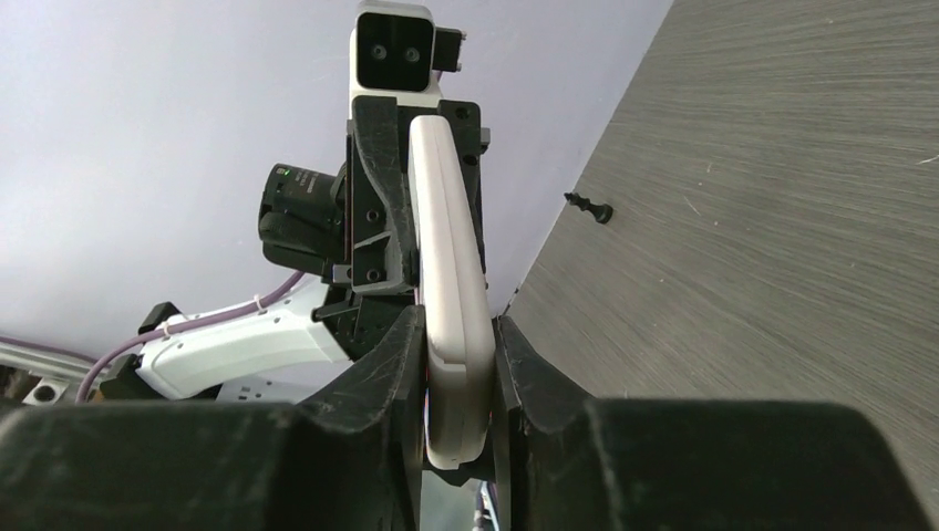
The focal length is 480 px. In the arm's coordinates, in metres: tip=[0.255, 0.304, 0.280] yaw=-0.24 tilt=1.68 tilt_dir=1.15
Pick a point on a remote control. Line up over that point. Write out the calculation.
Remote control: at (452, 321)
Where the gripper would land: right of the image
Offset right in the image ≈ 0.019 m, ignoring height (the point only appears left of the landing spot because of the viewpoint)
Offset up in the image ≈ -0.022 m
Image right, in the arm's axes = (cos(yaw), sin(yaw)) = (cos(-0.24), sin(-0.24)) = (0.971, -0.238)
Image up, in the arm's axes = (-sin(yaw), cos(yaw)) = (0.238, 0.971)
Move = offset right × image right + offset up × image up = 0.019 × (0.971, -0.238) + (-0.022) × (0.238, 0.971) = (0.013, -0.026) m
New position = tip + move = (0.255, 0.304) + (0.013, -0.026) = (0.268, 0.278) m
Distance to move = √(0.013² + (-0.026)²) = 0.029 m
Lined up before moving (within 0.02 m)? 0.029 ≥ 0.02, so no
